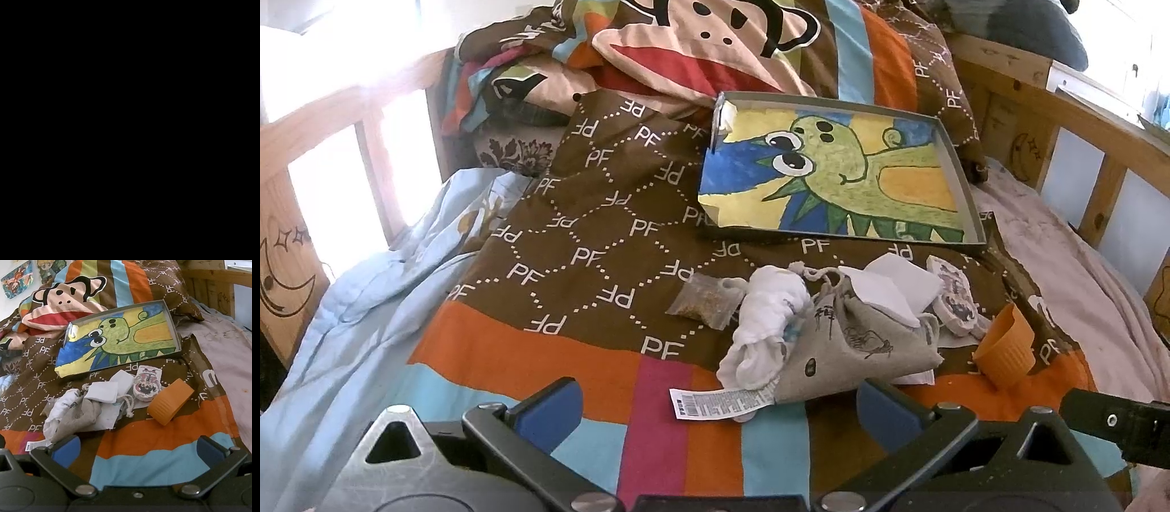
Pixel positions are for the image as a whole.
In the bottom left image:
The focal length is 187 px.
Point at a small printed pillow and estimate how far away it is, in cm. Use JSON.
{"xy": [146, 384], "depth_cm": 36.7}
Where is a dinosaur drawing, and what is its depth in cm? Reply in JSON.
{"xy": [116, 338], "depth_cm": 54.0}
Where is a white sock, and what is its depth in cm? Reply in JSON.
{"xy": [56, 413], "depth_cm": 32.9}
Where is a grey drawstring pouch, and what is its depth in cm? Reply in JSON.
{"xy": [86, 409], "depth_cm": 32.2}
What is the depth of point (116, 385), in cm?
37.2
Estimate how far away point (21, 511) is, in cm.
4.1
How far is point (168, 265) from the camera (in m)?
0.656
